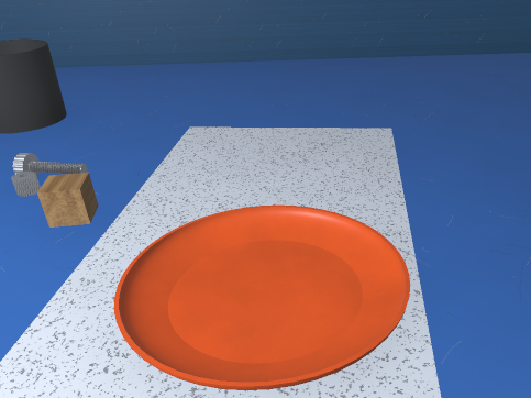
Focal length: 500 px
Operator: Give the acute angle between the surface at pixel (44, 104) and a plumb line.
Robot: 1 degree
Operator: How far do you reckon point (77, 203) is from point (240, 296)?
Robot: 16.8 centimeters
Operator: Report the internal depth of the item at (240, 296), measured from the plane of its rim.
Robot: 1.4 centimeters
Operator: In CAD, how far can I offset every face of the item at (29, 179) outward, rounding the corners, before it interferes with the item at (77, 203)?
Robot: 4.5 centimeters
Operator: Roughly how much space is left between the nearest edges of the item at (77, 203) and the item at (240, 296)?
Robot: 8.6 centimeters
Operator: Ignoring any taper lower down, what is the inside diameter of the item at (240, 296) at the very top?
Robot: 17.2 centimeters
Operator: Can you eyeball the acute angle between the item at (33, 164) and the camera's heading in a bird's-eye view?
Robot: 74 degrees
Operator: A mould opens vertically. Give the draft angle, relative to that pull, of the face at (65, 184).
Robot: 90 degrees
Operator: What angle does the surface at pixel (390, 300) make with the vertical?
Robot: 64 degrees
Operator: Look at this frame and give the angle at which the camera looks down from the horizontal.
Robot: 27 degrees
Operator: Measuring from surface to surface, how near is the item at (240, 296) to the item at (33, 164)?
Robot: 15.9 centimeters
